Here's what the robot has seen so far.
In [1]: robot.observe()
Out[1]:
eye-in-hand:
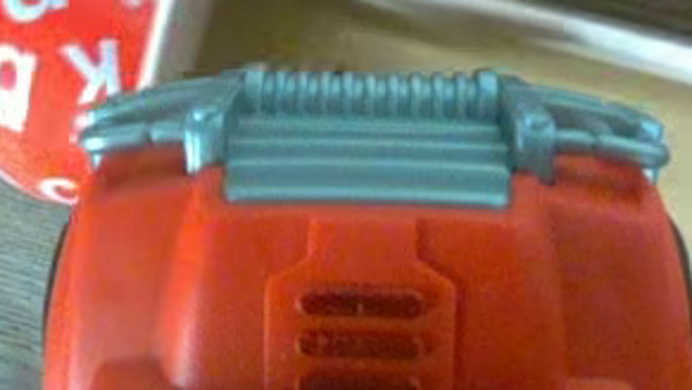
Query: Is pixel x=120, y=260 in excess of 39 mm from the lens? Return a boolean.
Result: True
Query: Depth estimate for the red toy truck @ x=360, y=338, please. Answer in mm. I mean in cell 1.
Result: 68 mm.
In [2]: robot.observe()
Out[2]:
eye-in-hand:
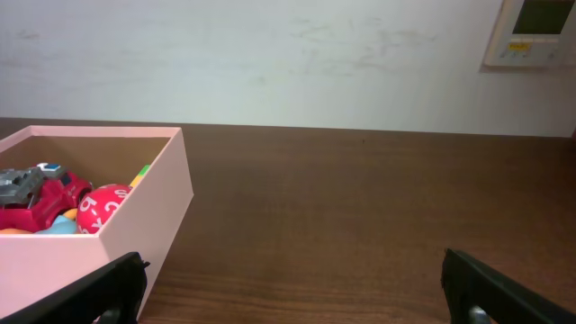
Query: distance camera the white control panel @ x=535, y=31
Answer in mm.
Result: 505 mm.
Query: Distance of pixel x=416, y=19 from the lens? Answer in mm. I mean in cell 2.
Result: 514 mm.
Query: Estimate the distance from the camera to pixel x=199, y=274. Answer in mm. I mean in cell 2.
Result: 293 mm.
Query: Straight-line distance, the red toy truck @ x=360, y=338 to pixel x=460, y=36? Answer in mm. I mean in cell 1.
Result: 133 mm.
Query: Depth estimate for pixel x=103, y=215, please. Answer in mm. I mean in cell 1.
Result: 74 mm.
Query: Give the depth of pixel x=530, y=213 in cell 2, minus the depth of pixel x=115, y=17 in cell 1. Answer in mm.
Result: 237 mm.
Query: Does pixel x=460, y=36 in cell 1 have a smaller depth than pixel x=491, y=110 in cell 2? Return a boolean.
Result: True
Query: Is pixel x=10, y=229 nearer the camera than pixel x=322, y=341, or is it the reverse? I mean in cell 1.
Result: Pixel x=322, y=341.
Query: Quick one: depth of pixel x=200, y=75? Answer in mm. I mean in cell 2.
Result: 588 mm.
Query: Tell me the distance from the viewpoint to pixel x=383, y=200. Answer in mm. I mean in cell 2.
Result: 405 mm.
